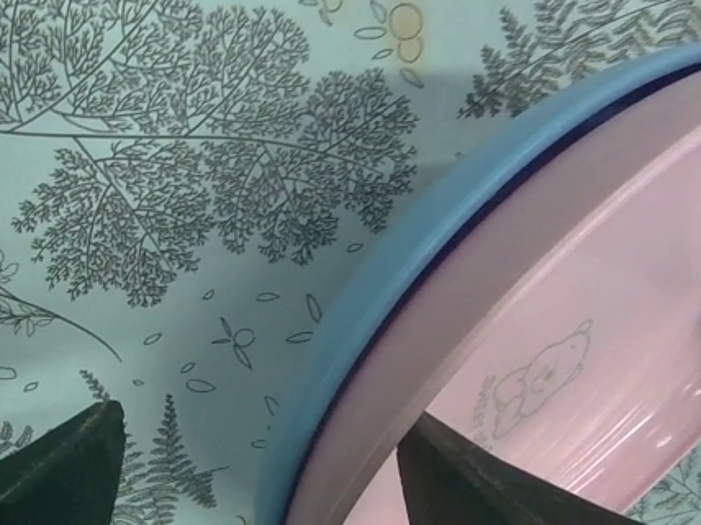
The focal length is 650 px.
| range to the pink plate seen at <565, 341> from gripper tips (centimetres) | 10.4 |
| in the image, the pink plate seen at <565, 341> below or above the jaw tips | above |
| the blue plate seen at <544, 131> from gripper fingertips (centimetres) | 8.5 |
